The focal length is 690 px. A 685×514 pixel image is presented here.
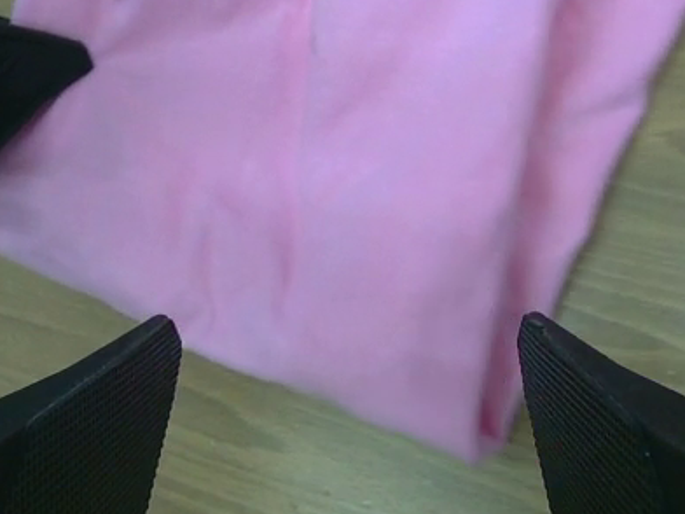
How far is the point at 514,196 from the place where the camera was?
233mm

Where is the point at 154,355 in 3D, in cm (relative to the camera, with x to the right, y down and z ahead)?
(-3.7, 1.9, 13.6)

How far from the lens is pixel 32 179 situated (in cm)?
28.5

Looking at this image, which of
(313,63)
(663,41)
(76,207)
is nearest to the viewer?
(663,41)

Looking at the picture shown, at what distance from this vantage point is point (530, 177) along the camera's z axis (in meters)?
0.243

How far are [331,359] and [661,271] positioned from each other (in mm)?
123

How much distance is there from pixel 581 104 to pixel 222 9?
0.147m

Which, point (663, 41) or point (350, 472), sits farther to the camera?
point (350, 472)

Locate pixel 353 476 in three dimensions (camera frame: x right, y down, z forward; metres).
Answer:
(0.005, 0.088, 0.276)

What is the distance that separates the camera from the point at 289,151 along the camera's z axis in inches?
10.89

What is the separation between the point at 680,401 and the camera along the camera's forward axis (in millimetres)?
94

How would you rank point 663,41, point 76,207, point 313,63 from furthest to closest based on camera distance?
1. point 76,207
2. point 313,63
3. point 663,41

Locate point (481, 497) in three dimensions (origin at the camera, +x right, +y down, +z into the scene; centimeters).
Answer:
(5.2, 8.9, 25.4)

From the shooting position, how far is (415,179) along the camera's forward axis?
24.6cm

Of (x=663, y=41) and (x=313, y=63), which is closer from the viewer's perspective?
(x=663, y=41)

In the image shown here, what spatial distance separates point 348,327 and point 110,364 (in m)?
0.145

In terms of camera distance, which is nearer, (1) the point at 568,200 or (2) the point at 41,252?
(1) the point at 568,200

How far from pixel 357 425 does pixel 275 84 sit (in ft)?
0.466

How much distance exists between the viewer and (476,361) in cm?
23.5

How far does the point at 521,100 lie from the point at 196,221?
0.457 feet

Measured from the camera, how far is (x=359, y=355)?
25.3 centimetres

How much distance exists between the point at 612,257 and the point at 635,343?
0.031 m

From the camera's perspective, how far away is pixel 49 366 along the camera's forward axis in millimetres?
353
